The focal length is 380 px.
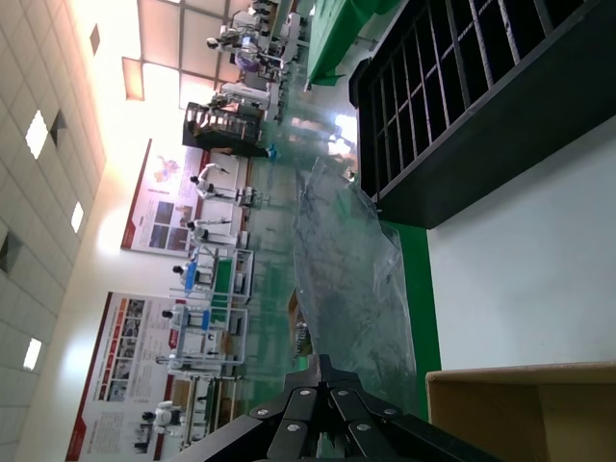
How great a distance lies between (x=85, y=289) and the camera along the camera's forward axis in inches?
276.91

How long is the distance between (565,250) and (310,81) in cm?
171.6

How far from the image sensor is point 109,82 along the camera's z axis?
24.097 ft

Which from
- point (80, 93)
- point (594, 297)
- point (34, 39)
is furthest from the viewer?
point (80, 93)

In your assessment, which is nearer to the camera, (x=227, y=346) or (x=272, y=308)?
(x=272, y=308)

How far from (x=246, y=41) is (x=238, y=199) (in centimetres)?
303.3

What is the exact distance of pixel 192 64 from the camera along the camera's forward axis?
25.606 feet

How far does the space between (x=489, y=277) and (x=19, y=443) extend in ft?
26.508

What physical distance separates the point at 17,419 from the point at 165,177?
4.900 m

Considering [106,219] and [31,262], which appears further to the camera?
[106,219]

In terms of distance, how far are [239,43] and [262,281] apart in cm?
386.6

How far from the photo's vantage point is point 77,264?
280.76 inches

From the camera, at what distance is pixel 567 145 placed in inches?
18.27

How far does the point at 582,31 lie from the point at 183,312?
6817 mm

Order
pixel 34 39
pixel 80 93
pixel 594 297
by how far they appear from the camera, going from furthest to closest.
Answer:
1. pixel 80 93
2. pixel 34 39
3. pixel 594 297

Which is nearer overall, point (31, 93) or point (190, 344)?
point (31, 93)

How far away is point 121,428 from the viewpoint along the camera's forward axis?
6.540m

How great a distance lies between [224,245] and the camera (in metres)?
7.305

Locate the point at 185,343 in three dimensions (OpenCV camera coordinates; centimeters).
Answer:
(-209.3, 198.5, 655.9)

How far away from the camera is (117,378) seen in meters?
6.755

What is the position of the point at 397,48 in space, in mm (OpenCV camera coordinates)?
(167, -330, 686)

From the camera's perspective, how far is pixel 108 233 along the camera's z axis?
747.7 cm

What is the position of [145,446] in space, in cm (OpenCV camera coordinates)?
(-280.6, 381.5, 657.0)
